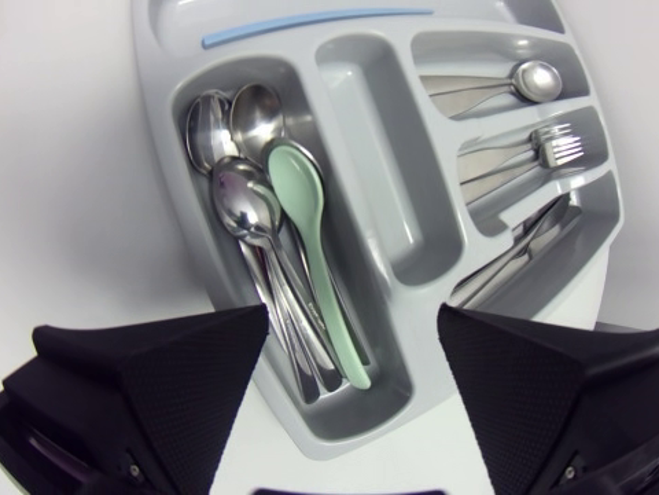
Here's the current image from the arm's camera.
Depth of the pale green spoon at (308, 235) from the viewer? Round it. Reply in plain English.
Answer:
The camera is separated from the pale green spoon at (308, 235) by 14 centimetres.
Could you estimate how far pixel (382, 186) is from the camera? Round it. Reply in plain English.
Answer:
Looking through the camera, pixel (382, 186) is about 16 centimetres away.
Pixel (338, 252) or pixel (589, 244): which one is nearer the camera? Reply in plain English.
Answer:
In the comparison between pixel (338, 252) and pixel (589, 244), the closer to the camera is pixel (338, 252).
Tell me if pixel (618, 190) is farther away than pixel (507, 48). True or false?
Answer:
true
